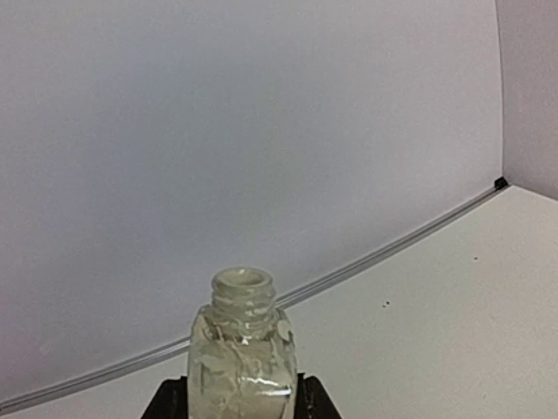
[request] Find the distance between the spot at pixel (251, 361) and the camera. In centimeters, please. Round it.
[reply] 9 cm
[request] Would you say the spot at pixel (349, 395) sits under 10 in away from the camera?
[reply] no
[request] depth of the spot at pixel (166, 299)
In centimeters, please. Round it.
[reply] 68 cm
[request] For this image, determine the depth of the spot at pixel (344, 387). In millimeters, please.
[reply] 564 mm
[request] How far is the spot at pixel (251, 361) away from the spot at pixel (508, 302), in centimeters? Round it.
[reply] 66 cm
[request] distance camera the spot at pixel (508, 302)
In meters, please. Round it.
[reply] 0.63 m
